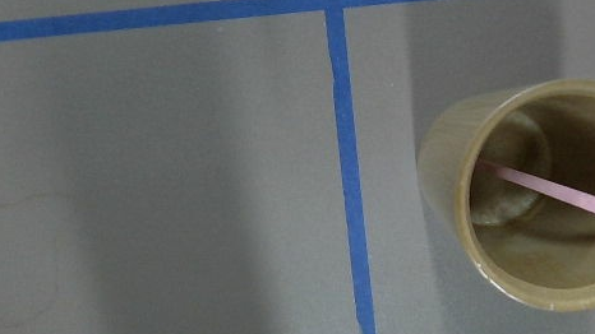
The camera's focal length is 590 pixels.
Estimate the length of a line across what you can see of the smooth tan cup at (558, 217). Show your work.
True span ≈ 7.8 cm
Edge pixels: (534, 87), (575, 309)
Span in the image = sqrt((575 - 534)^2 + (309 - 87)^2) = 226 px
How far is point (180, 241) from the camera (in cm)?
32.8
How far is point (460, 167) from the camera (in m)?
0.202
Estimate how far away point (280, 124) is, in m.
0.322
